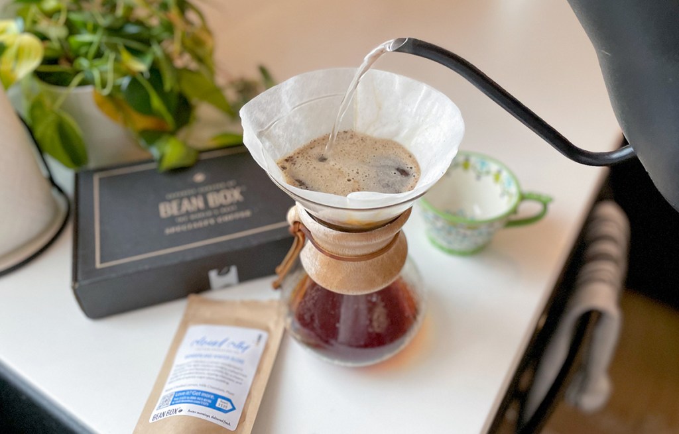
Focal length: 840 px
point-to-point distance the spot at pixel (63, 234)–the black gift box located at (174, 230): 12.8 cm
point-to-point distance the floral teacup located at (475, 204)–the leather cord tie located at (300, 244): 21.9 cm
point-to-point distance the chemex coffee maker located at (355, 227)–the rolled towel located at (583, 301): 32.1 cm
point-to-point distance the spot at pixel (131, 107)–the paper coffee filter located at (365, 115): 26.1 cm
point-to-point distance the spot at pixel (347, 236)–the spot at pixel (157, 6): 36.6 cm
